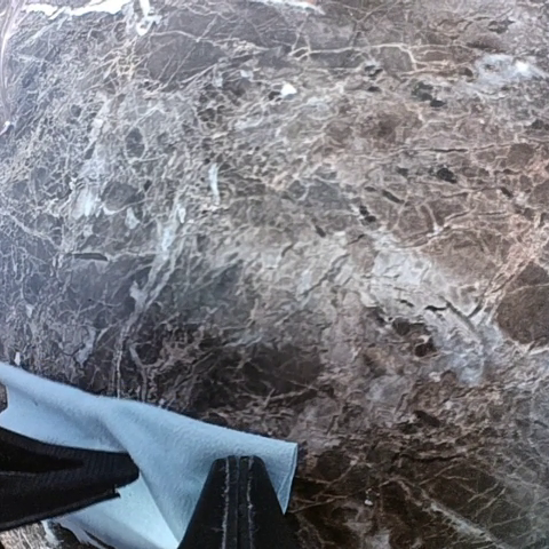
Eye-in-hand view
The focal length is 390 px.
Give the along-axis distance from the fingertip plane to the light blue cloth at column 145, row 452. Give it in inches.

0.5 inches.

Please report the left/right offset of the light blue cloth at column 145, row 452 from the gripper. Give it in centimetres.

Left by 2.8 centimetres.

